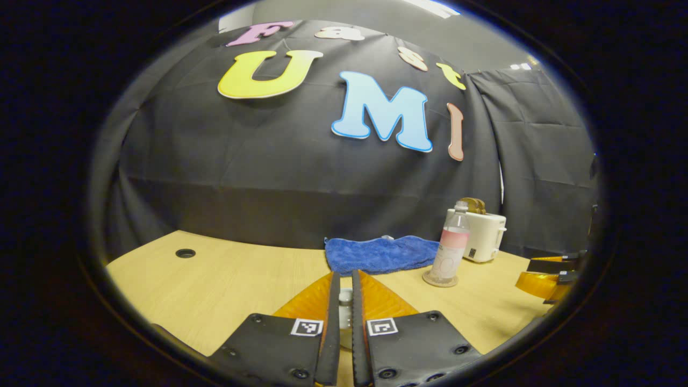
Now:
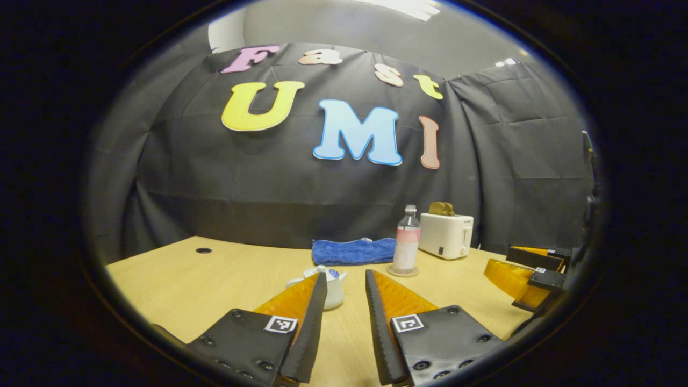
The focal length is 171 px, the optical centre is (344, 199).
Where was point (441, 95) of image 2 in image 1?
[463, 86]
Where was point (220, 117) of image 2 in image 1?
[217, 85]
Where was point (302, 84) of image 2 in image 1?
[320, 53]
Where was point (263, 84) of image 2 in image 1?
[273, 52]
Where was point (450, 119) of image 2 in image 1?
[472, 111]
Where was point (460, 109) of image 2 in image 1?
[481, 103]
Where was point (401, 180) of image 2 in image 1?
[428, 170]
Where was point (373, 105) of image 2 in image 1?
[400, 84]
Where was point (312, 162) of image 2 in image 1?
[329, 140]
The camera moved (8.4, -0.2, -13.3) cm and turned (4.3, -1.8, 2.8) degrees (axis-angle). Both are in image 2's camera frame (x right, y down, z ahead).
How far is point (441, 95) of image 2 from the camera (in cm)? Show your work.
Same point in image 1: (463, 86)
Lens distortion: too large to triangulate
Depth ≈ 82.8 cm
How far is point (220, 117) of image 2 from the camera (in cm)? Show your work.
Same point in image 1: (217, 85)
Lens distortion: too large to triangulate
Depth ≈ 51.0 cm
